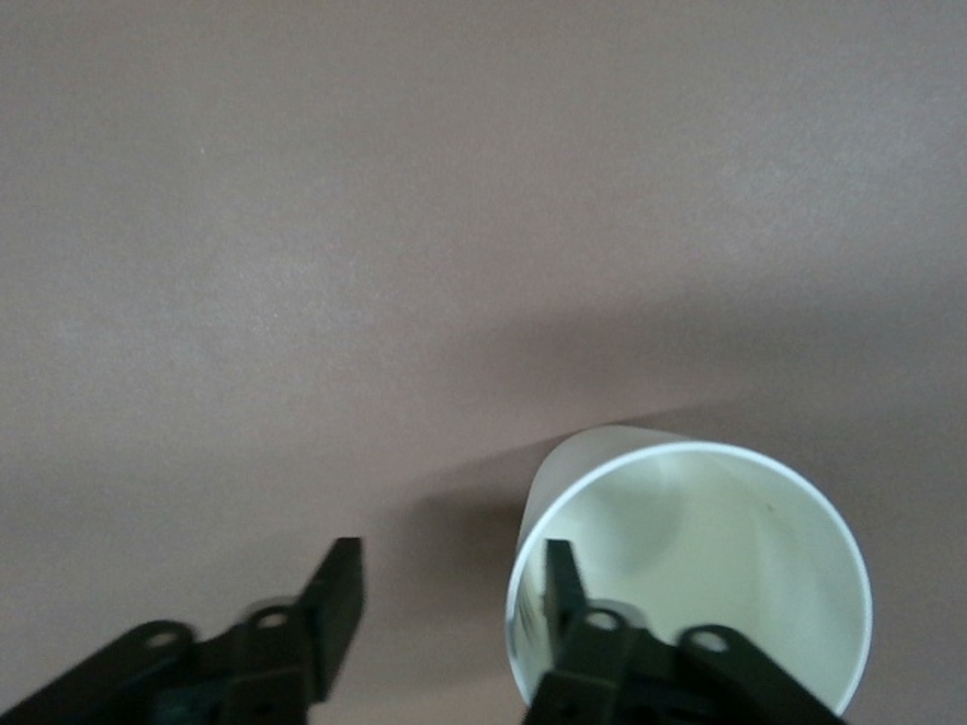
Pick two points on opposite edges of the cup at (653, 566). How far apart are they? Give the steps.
Physical size ≈ 7.4 cm
Endpoints: (516, 561), (866, 575)
Size in the image = √((866 - 516)² + (575 - 561)²) = 350 px
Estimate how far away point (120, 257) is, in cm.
20.2
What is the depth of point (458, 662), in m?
0.21
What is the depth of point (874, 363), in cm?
20.1
